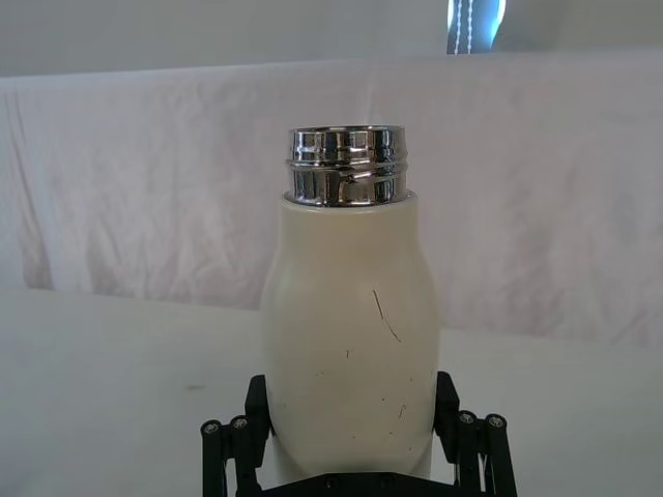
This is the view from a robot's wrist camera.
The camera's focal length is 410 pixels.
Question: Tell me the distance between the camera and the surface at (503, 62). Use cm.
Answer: 44.8 centimetres.

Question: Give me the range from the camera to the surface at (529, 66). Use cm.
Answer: About 44.3 centimetres from the camera.

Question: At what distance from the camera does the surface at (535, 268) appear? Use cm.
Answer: The camera is 50.6 centimetres from the surface at (535, 268).

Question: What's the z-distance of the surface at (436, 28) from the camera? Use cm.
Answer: Roughly 66.3 centimetres.

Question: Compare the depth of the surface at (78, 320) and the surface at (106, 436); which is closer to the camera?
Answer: It's the surface at (106, 436).

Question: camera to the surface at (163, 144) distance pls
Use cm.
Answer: 56.8 centimetres from the camera.

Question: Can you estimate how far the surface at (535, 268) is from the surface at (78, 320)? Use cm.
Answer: I get 58.8 centimetres.

